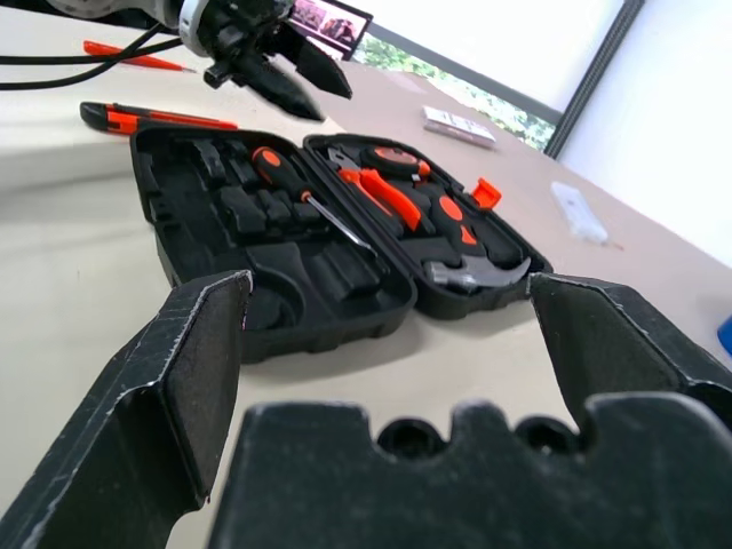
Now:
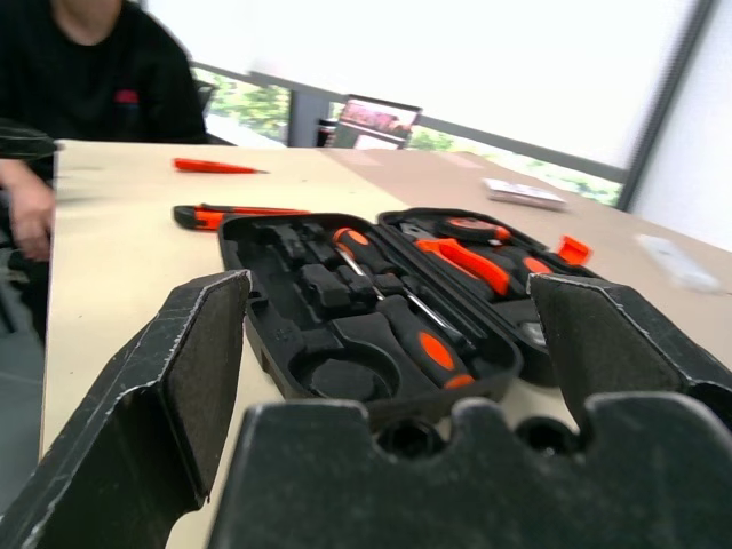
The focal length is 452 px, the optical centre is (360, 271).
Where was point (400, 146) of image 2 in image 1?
[346, 56]
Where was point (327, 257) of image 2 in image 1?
[247, 179]
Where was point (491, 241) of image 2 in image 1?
[413, 176]
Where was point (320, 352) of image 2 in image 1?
hidden
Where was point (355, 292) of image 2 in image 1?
[271, 219]
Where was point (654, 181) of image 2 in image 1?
[581, 128]
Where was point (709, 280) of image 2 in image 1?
[602, 232]
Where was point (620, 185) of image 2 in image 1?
[553, 128]
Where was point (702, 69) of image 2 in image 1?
[644, 21]
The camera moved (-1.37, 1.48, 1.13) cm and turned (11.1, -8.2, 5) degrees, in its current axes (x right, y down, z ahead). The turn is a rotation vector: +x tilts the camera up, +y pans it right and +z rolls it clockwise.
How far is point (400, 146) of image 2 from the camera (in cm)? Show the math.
Same point in image 1: (346, 56)
Lens distortion: small
With the camera's turn undone = (346, 56) rotated by (-11.1, 8.2, -5) degrees = (396, 154)
Shift in y = 154 - 146 = 8 px, too small to triangulate
Estimated depth ~ 112.3 cm
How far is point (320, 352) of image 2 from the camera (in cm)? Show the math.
Same point in image 1: hidden, so can't triangulate
Estimated depth ~ 26.2 cm
